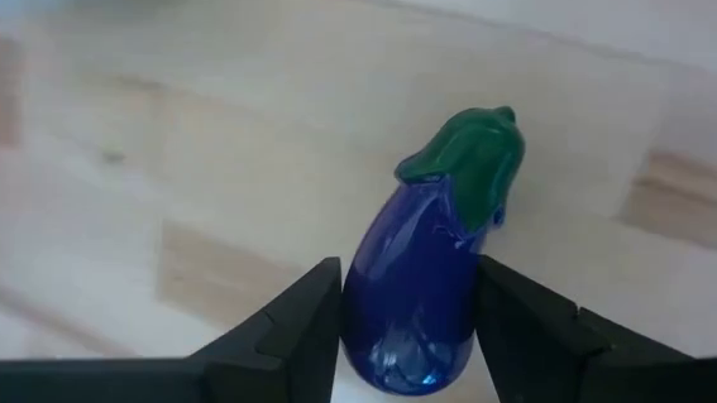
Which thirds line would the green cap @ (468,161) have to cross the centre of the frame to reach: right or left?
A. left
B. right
A.
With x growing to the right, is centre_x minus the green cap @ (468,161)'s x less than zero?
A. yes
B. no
A.
